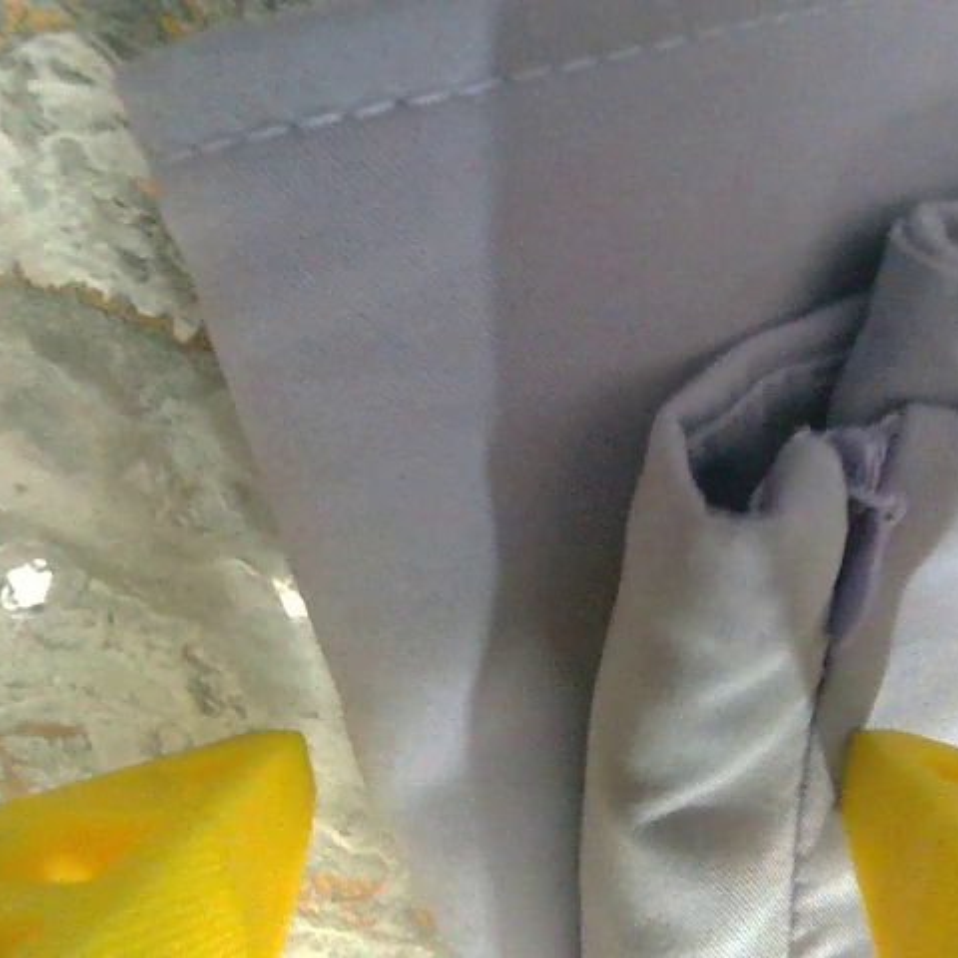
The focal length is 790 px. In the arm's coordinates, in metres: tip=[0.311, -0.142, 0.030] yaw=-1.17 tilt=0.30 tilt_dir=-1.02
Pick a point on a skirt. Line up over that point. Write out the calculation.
Skirt: at (715, 659)
Going straight down, the gripper lands at: (574, 772)
Offset right in the picture ≈ 0.014 m
Offset up in the picture ≈ 0.019 m
Picture right, in the arm's axes = (cos(yaw), sin(yaw)) = (cos(-1.17), sin(-1.17)) = (0.390, -0.921)
Picture up, in the arm's axes = (-sin(yaw), cos(yaw)) = (0.921, 0.390)
Move = offset right * picture right + offset up * picture up = 0.014 * (0.390, -0.921) + 0.019 * (0.921, 0.390) = (0.023, -0.005) m
Target = tip + move = (0.311, -0.142) + (0.023, -0.005) = (0.334, -0.147) m
Length of the move = sqrt(0.023^2 + (-0.005)^2) = 0.024 m
Lined up before moving (within 0.02 m)? 0.024 >= 0.02, so no
